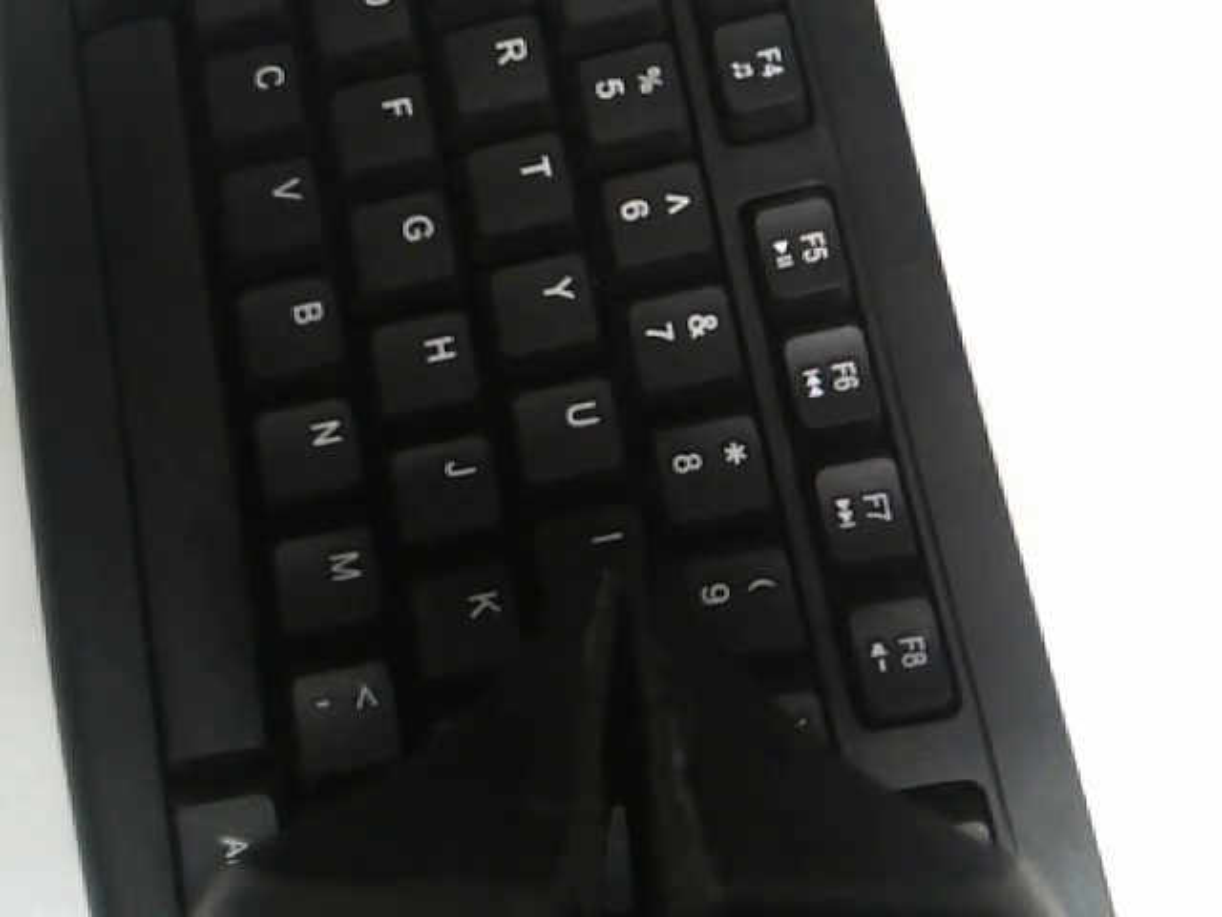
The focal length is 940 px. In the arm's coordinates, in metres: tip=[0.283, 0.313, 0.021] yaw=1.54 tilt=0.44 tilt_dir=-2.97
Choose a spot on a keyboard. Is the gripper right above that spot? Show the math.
Keyboard: pixel (472, 300)
Going straight down, the gripper lands at: (626, 668)
Offset right in the picture ≈ -0.024 m
Offset up in the picture ≈ 0.052 m
Picture right, in the arm's axes = (cos(yaw), sin(yaw)) = (cos(1.54), sin(1.54)) = (0.031, 1.000)
Picture up, in the arm's axes = (-sin(yaw), cos(yaw)) = (-1.000, 0.031)
Move = offset right × picture right + offset up × picture up = -0.024 × (0.031, 1.000) + 0.052 × (-1.000, 0.031) = (-0.053, -0.022) m
Target = tip + move = (0.283, 0.313) + (-0.053, -0.022) = (0.230, 0.291) m
Distance to move = √((-0.053)² + (-0.022)²) = 0.057 m
Lined up (within 0.02 m)? 0.057 ≥ 0.02, so no
